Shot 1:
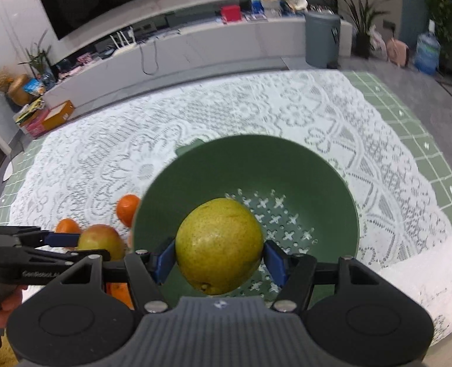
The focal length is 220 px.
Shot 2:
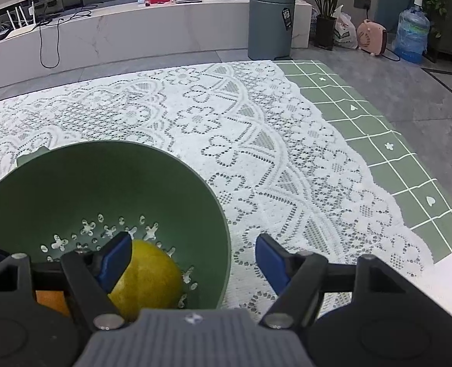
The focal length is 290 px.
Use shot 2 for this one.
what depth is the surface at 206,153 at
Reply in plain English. The surface at 206,153 sits 33.4 cm from the camera.
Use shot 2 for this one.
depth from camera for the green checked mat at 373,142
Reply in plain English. The z-distance from the camera to the green checked mat at 373,142 is 36.0 cm.
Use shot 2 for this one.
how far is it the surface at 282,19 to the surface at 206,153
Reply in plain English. Measured point to point, the surface at 282,19 and the surface at 206,153 are 130.5 cm apart.
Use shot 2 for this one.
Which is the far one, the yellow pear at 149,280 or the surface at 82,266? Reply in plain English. Between the surface at 82,266 and the yellow pear at 149,280, the one that lies farther from the camera is the yellow pear at 149,280.
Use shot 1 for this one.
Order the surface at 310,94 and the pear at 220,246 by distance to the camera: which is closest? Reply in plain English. The surface at 310,94 and the pear at 220,246 differ in depth, and the closer of them is the pear at 220,246.
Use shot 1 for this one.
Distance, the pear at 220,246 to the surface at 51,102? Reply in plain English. The surface at 51,102 lies at a distance from the pear at 220,246 of about 234.9 cm.
